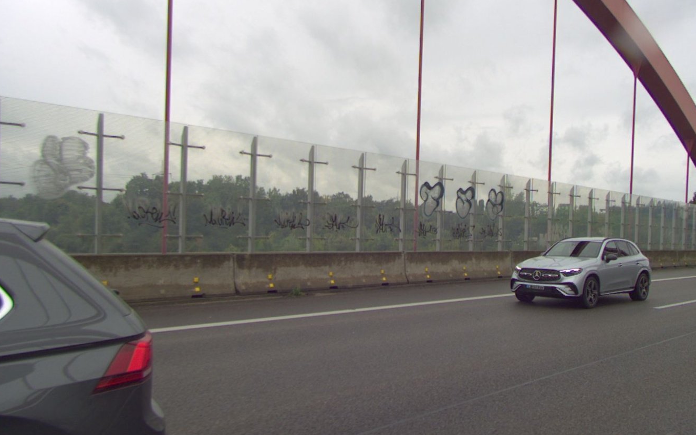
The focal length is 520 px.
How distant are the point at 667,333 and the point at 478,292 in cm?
679

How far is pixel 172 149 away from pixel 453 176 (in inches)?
420

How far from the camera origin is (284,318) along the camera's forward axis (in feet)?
31.7

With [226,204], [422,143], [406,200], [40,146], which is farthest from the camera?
[422,143]

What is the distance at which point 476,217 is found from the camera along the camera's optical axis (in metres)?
21.0

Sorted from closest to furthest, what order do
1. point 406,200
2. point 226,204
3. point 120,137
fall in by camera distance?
point 120,137
point 226,204
point 406,200

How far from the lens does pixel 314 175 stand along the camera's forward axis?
16101 millimetres

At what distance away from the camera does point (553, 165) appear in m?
27.0

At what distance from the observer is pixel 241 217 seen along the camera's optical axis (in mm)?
14394

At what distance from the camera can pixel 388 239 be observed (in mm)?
79254

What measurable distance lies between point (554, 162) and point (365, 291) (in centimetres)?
1676

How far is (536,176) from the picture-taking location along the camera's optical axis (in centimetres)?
2341

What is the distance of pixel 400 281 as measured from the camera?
16.4 metres

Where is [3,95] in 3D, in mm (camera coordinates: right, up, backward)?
(-7012, 2391, -10979)

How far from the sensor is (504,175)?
72.0 ft

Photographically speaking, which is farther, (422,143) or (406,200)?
(422,143)

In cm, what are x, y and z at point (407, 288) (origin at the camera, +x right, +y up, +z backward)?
(183, -208, -1588)

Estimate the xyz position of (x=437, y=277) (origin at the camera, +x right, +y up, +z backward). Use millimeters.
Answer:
(3035, -1945, -17549)

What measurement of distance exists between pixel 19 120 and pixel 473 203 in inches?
601

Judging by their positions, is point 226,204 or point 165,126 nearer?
point 165,126

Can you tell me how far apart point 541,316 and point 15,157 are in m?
11.3

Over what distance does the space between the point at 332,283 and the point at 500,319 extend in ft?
19.6

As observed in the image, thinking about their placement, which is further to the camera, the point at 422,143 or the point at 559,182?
the point at 559,182
